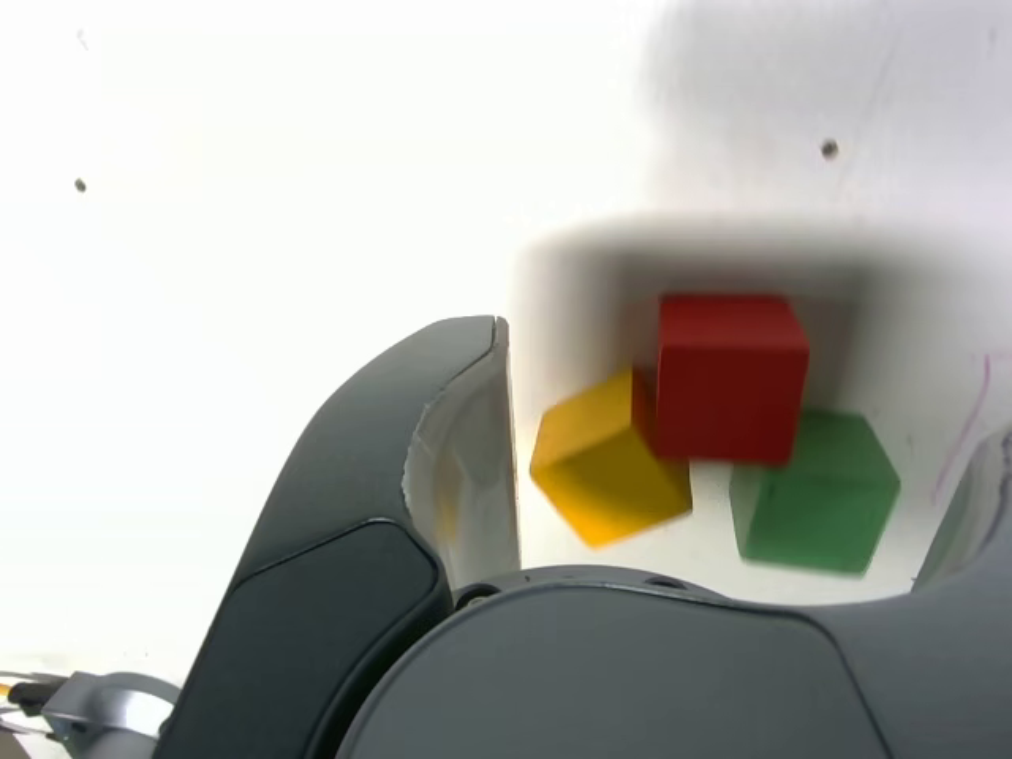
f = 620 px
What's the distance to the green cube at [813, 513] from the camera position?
Roughly 0.195m.
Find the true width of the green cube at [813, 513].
Roughly 0.051m.
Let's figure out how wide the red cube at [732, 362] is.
Roughly 0.041m.
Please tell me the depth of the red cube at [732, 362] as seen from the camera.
Roughly 0.176m.
